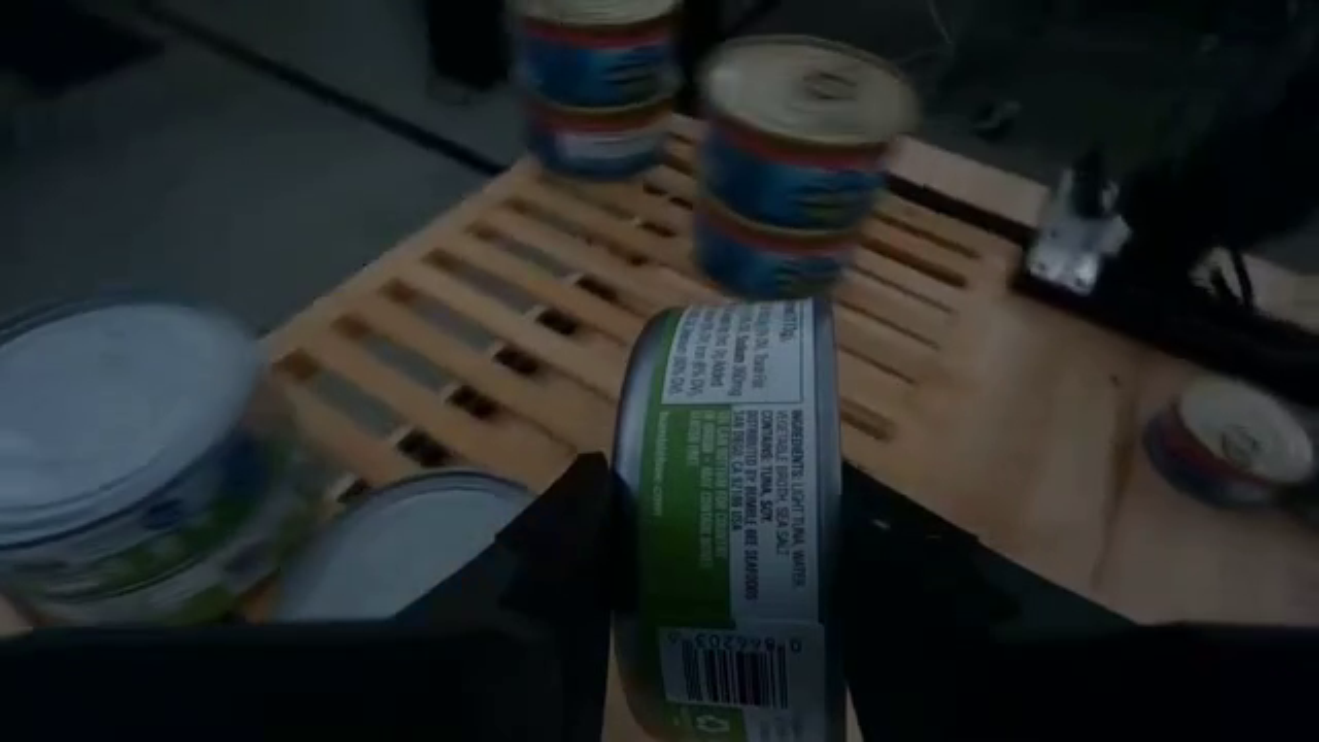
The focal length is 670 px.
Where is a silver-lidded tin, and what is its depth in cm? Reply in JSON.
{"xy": [726, 440], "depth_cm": 9.3}
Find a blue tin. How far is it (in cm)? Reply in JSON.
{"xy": [598, 145], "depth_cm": 56.7}
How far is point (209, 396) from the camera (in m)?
0.24
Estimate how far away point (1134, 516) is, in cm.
43.9
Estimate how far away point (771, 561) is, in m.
0.09
